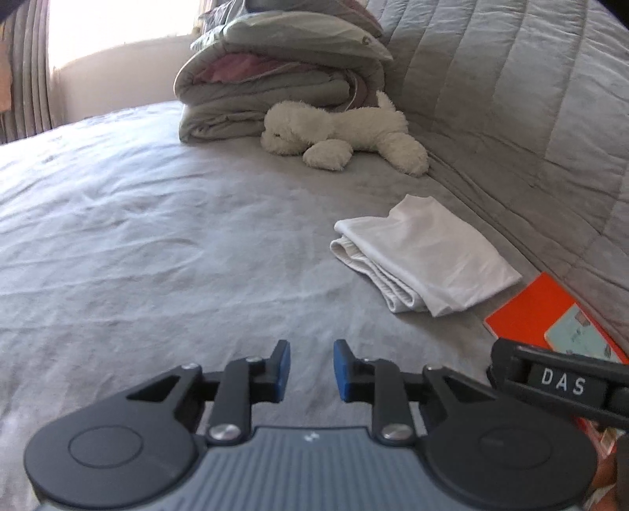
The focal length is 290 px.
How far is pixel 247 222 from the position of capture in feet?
1.110

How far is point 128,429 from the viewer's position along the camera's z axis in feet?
0.178

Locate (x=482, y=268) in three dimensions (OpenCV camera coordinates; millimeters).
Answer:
(190, -9, 285)

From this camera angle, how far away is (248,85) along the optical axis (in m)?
0.559

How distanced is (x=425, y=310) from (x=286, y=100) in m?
0.592

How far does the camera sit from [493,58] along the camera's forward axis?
36.0cm

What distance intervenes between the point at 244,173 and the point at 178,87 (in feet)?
1.109

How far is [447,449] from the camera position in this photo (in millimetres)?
51

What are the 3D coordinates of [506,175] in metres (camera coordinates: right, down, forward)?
(0.323, -0.166, 0.385)

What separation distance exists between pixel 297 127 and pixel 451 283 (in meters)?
0.380

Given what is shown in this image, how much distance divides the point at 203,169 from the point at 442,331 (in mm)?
435

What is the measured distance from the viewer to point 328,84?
612 millimetres

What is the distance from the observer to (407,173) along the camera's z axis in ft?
1.551

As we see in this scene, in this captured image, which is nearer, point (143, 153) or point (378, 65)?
point (143, 153)

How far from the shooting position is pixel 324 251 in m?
0.306

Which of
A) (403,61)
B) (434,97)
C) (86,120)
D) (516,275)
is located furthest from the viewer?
(86,120)

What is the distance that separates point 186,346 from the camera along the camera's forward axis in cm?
20.2

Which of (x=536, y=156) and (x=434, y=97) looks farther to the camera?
(x=434, y=97)

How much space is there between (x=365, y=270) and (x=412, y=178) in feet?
0.908

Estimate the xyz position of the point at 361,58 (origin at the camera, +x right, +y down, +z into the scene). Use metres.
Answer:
(0.131, -0.555, 0.589)

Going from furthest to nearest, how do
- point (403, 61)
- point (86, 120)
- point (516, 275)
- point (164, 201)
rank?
1. point (86, 120)
2. point (403, 61)
3. point (164, 201)
4. point (516, 275)

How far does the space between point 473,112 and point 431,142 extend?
0.366 ft

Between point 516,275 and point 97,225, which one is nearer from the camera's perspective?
point 516,275
